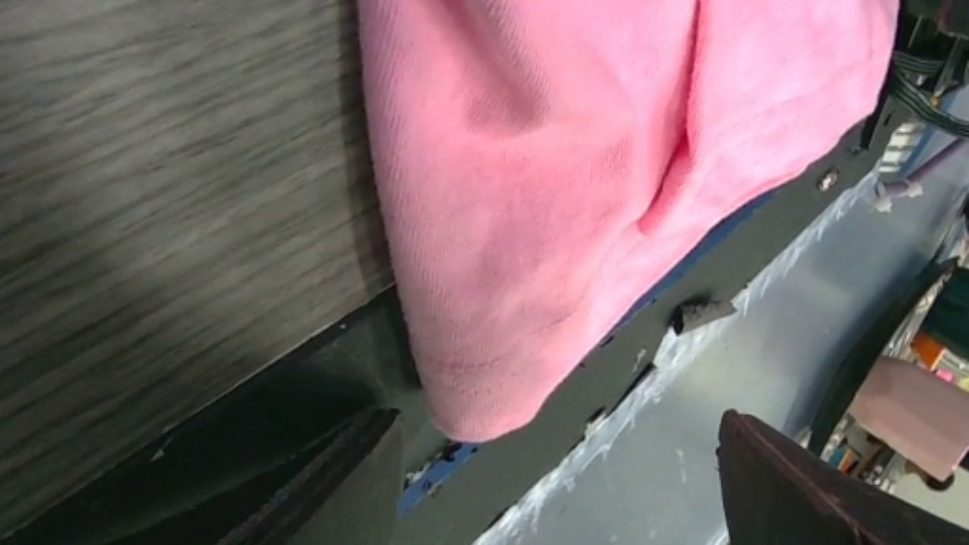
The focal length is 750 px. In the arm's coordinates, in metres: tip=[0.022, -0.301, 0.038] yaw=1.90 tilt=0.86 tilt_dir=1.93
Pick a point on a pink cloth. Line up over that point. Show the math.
Pink cloth: at (606, 55)
Where the gripper would land: (525, 398)
Offset right in the picture ≈ 0.028 m
Offset up in the picture ≈ 0.061 m
Picture right, in the arm's axes = (cos(yaw), sin(yaw)) = (cos(1.90), sin(1.90)) = (-0.323, 0.946)
Picture up, in the arm's axes = (-sin(yaw), cos(yaw)) = (-0.946, -0.323)
Move = offset right × picture right + offset up × picture up = 0.028 × (-0.323, 0.946) + 0.061 × (-0.946, -0.323) = (-0.067, 0.007) m
Target = tip + move = (0.022, -0.301) + (-0.067, 0.007) = (-0.045, -0.294) m
Length of the move = √((-0.067)² + 0.007²) = 0.067 m
Lined up before moving (within 0.02 m)? 0.067 ≥ 0.02, so no
